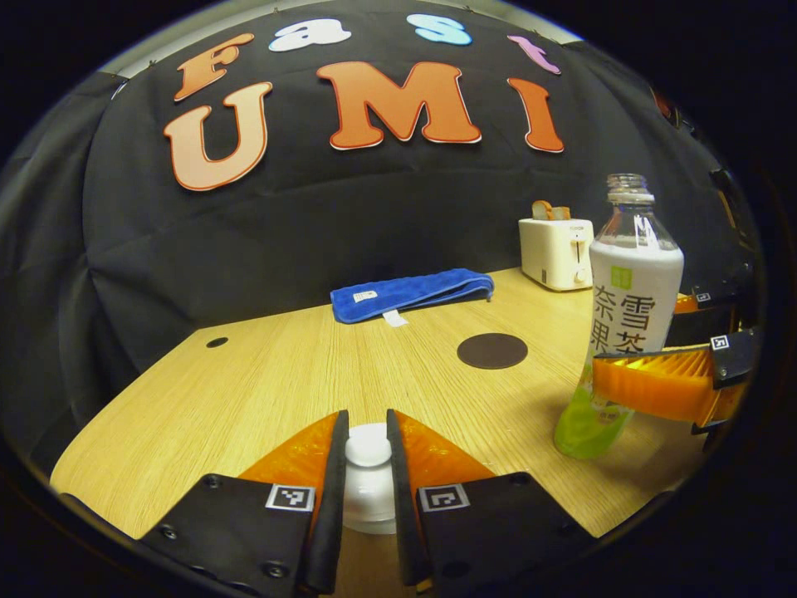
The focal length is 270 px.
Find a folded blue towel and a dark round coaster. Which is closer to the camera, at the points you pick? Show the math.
Folded blue towel: at (413, 292), depth ≈ 57.0 cm
Dark round coaster: at (492, 350), depth ≈ 32.2 cm
Compare the depths: 32.2 < 57.0
Closer to the camera: dark round coaster
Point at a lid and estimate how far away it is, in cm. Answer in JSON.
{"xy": [368, 475], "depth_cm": 9.2}
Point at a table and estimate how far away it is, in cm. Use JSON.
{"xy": [263, 382], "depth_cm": 36.1}
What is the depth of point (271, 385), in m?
0.348
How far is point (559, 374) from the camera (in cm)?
23.2
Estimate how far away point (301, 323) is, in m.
0.596
